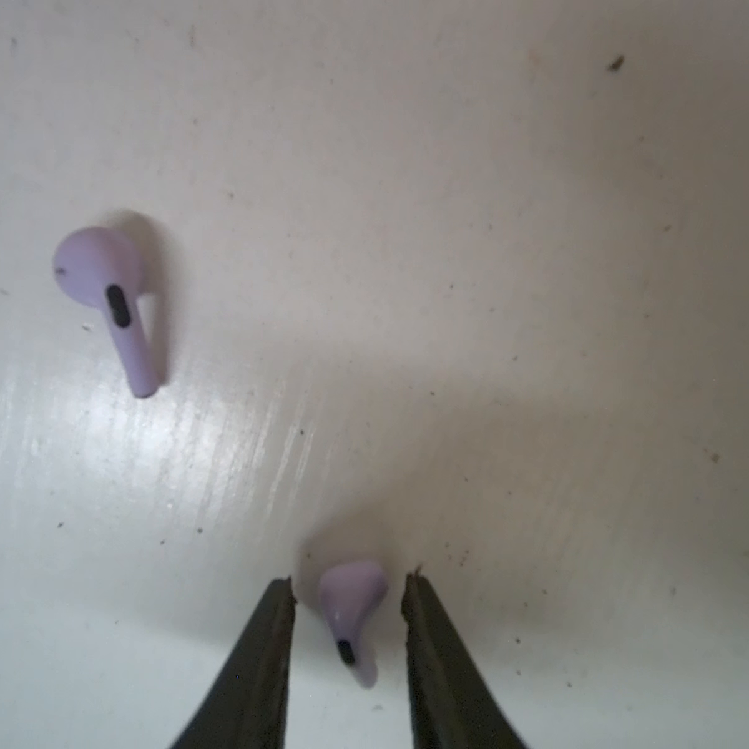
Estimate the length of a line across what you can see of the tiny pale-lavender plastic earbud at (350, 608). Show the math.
Physical span ≈ 1.2 cm
Opposite edges: (319, 596), (368, 616)
Apparent span = sqrt((368 - 319)^2 + (616 - 596)^2) = 53 px
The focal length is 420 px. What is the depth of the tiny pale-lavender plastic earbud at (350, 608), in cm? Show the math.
Distance = focal length * physical span / apparent span = 420 * 1.2 / 53 = 9.5 cm
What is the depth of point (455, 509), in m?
0.10
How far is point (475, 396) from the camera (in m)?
0.10
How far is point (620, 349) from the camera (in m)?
0.09
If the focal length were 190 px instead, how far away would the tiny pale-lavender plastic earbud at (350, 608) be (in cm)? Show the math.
Distance = focal length * physical span / apparent span = 190 * 1.2 / 53 = 4.3 cm
